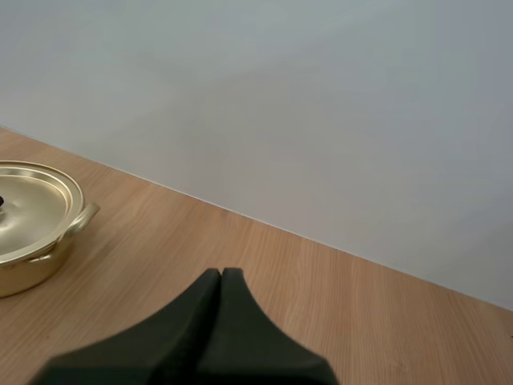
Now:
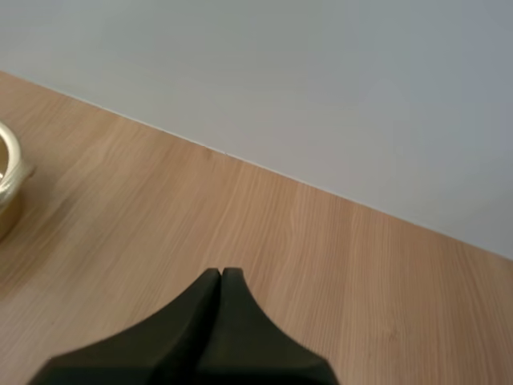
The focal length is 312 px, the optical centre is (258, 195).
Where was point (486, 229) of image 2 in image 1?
[471, 276]
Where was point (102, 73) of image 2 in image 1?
[142, 147]
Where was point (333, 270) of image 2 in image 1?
[339, 310]
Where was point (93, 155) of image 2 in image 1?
[129, 211]
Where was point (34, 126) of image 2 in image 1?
[81, 188]
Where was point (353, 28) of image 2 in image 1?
[340, 112]
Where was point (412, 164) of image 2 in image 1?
[397, 217]
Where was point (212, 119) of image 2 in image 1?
[229, 184]
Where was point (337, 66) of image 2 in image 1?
[330, 139]
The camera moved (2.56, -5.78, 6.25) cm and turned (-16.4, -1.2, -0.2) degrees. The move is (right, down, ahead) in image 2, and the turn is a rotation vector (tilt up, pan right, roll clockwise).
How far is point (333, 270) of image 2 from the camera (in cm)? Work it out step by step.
Match in image 1: (339, 310)
Lens distortion: small
Corrected for the turn = (339, 310) rotated by (16.4, 1.2, 0.2) degrees = (341, 217)
Shift in y = 217 - 270 = -53 px
Pixels from centre = 217 - 195 = 22 px
Depth = (focal length * move down - pixels from centre * move ahead) / shift = (312 * (-5.78) - 22 * 6.25) / (-53) = (-1803.36 - 137.5) / (-53) = -1940.86 / (-53) = 36.6 cm
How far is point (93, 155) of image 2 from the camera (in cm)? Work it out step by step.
Match in image 1: (129, 211)
Lens distortion: small
Corrected for the turn = (129, 211) rotated by (16.4, 1.2, 0.2) degrees = (133, 120)
Shift in x = 133 - 93 = 40 px
Pixels from centre = 133 - 258 = -125 px
Depth = (focal length * move right - pixels from centre * move ahead) / shift = (312 * 2.56 - (-125) * 6.25) / 40 = (798.72 - (-781.25)) / 40 = 1579.97 / 40 = 39.5 cm
